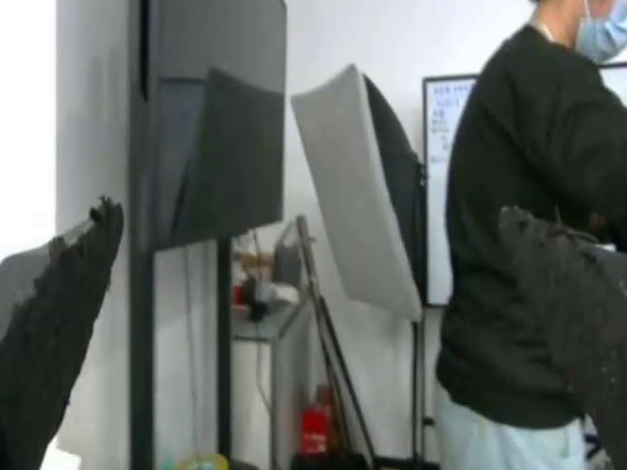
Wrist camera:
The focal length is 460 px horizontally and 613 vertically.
**Question:** How far does point (158, 445) lie from the point of view of this shot (inches)? Digits only.
**Answer:** 38.7

**Question:** Check which of point (184, 461) and point (137, 61) is farther from the camera.
**Answer:** point (184, 461)

**Question:** So how far away from us is point (501, 141) in this picture (inches)? Digits only.
**Answer:** 38.8

**Question:** i need the depth for point (439, 154)
(Unit: inches) Digits only.
**Answer:** 92.0

